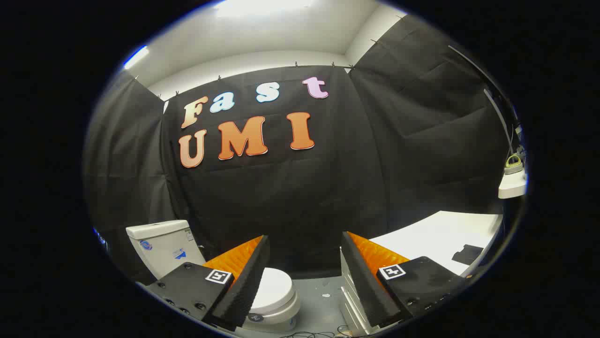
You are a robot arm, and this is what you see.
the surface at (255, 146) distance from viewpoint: 113.8 cm.
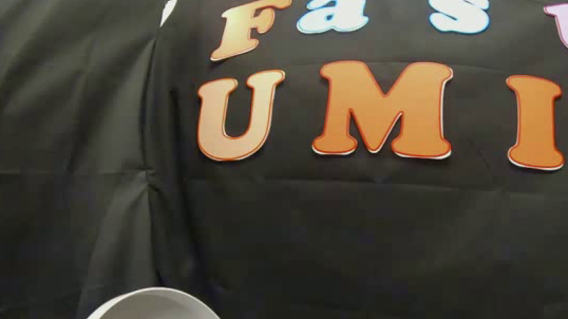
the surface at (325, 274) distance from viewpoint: 101.6 cm.
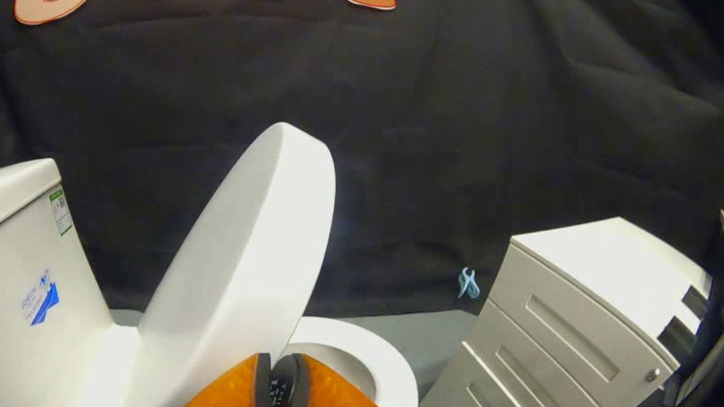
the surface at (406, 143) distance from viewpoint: 113.8 cm.
